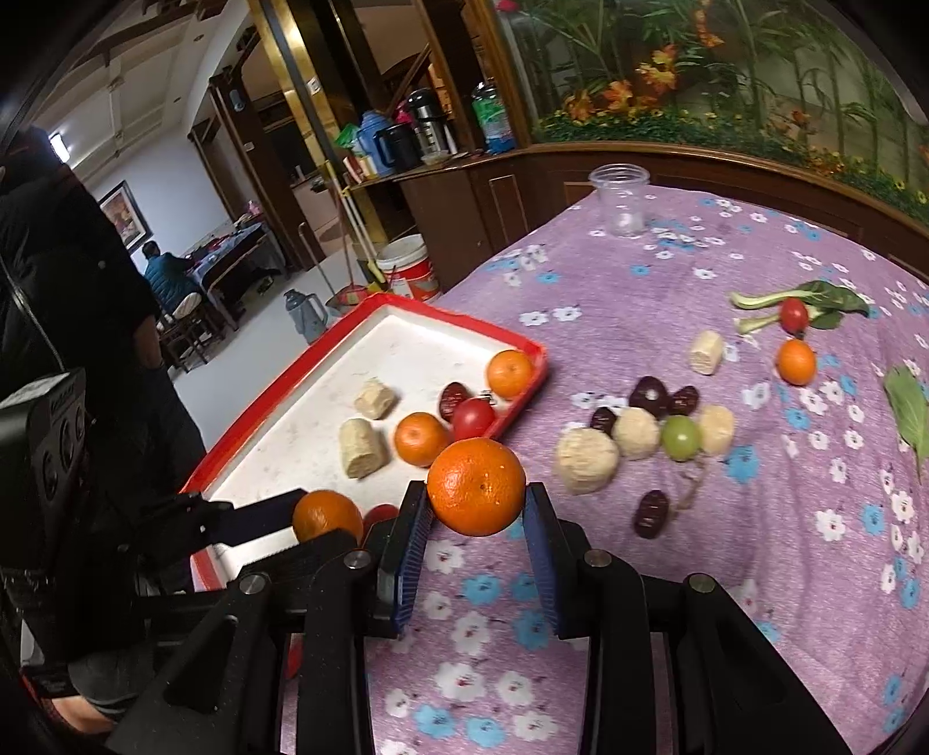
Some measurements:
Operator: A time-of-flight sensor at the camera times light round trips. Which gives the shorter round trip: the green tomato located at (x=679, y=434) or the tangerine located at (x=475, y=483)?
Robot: the tangerine
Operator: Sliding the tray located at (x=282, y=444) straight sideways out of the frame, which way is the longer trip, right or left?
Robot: right
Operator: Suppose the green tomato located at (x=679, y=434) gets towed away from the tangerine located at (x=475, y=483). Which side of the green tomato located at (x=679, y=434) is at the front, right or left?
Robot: right
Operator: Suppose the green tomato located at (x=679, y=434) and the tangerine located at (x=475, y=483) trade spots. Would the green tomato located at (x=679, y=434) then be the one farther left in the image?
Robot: yes
